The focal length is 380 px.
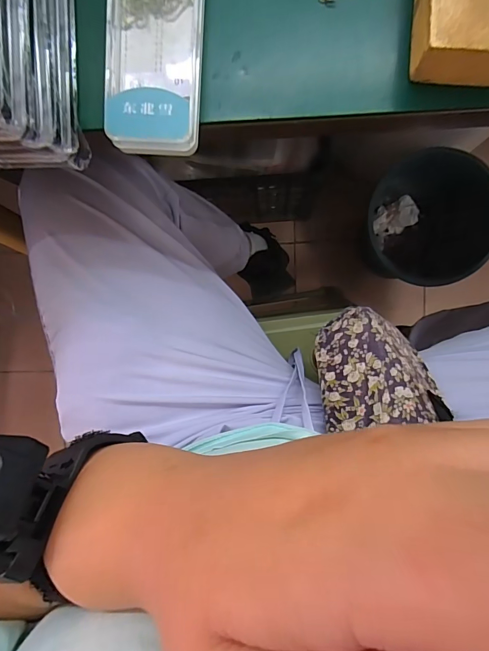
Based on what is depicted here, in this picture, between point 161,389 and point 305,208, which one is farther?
point 305,208

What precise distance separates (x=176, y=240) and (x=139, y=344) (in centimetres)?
14.5

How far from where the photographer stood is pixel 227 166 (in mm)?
714

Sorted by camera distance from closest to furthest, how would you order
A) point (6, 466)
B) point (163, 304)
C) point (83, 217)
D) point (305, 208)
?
point (6, 466)
point (163, 304)
point (83, 217)
point (305, 208)

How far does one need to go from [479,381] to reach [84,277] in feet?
1.421

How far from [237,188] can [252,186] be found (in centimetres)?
2.8

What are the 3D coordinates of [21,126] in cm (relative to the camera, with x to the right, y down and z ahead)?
(-12.1, -10.8, 21.3)

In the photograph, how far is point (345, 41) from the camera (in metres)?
0.249

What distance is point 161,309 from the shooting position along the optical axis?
335mm

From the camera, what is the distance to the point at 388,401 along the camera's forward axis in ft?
0.931

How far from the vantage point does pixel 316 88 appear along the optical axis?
0.830 feet

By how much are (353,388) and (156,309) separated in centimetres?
17.9

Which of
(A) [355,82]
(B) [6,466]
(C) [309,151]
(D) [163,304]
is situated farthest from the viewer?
(C) [309,151]

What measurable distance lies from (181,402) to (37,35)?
25.6 centimetres

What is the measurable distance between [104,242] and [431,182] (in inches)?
29.48

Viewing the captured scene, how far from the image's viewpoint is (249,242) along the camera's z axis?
27.56 inches

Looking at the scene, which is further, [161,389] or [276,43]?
[161,389]

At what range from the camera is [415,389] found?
303mm

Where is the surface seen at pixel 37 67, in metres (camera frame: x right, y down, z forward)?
(-0.118, -0.147, 0.226)

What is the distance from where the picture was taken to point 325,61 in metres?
0.252

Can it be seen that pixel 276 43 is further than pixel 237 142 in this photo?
No

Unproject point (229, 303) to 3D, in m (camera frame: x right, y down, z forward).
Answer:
(-0.015, -0.022, 0.394)

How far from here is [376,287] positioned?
3.159 feet
